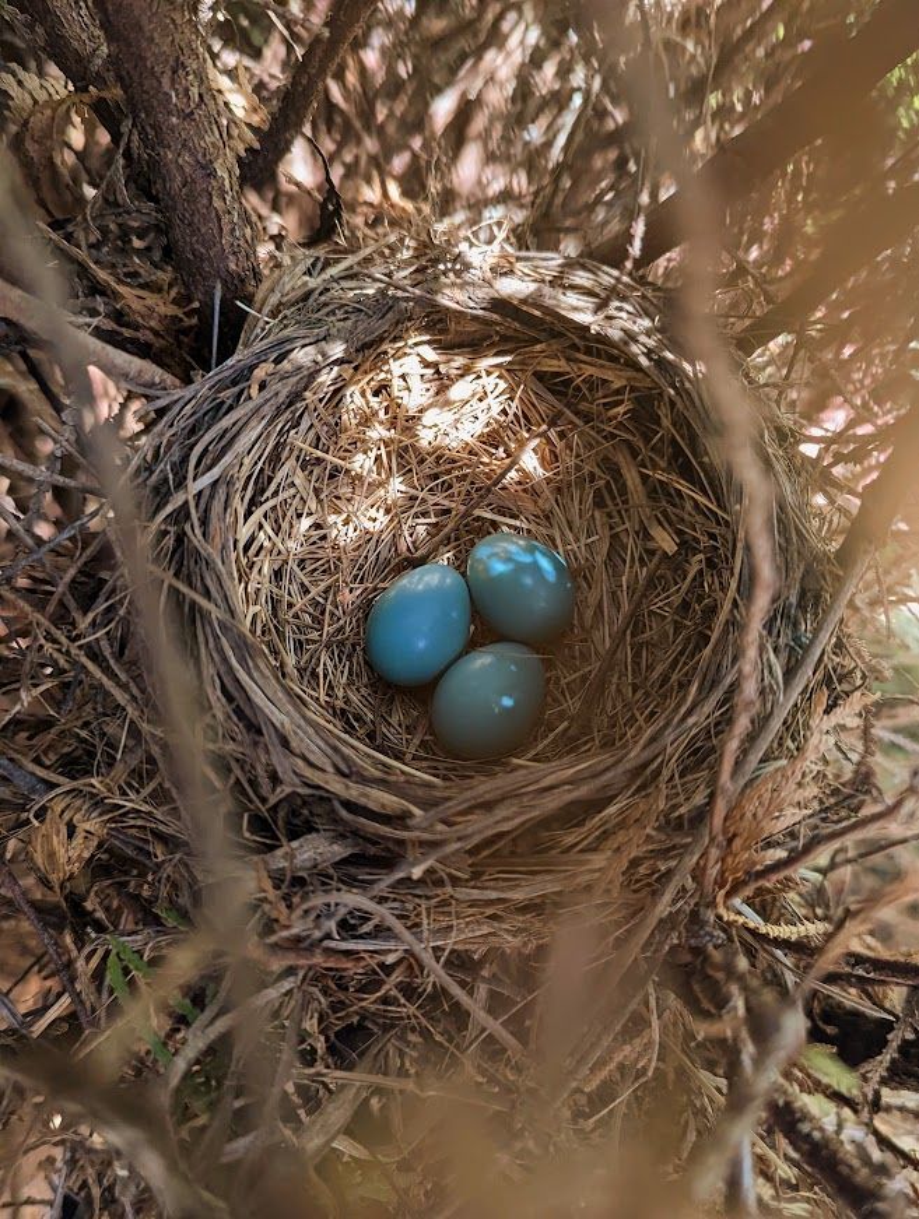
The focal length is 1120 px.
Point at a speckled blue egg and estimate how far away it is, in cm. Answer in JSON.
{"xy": [418, 625], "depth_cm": 26.8}
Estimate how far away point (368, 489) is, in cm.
28.6
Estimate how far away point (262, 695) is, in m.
0.23
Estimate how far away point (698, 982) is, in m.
0.21
